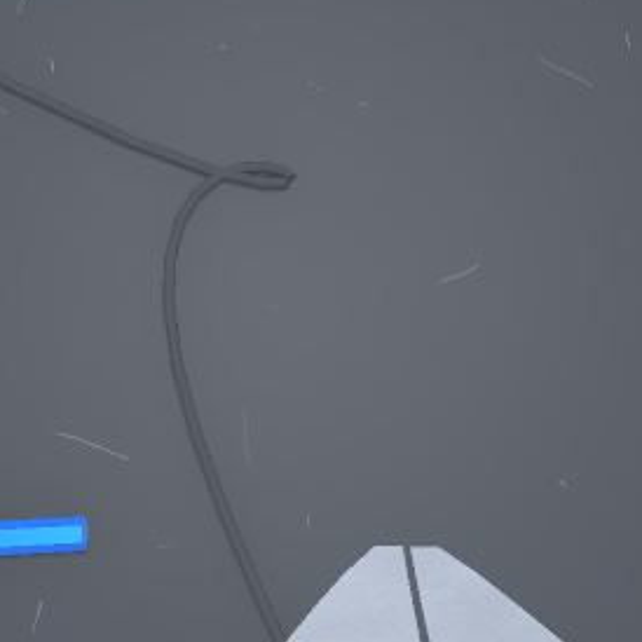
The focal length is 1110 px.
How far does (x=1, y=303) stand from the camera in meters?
0.286

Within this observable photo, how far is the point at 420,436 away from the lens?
0.951 ft

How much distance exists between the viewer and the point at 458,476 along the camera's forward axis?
28.9cm

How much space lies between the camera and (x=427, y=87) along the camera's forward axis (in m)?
0.305

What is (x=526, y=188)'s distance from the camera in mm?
303

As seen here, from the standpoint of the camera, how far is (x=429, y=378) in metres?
0.292

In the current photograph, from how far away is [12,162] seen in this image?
11.48 inches

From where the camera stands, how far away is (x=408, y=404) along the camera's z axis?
291mm

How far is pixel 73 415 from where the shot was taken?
0.283 m
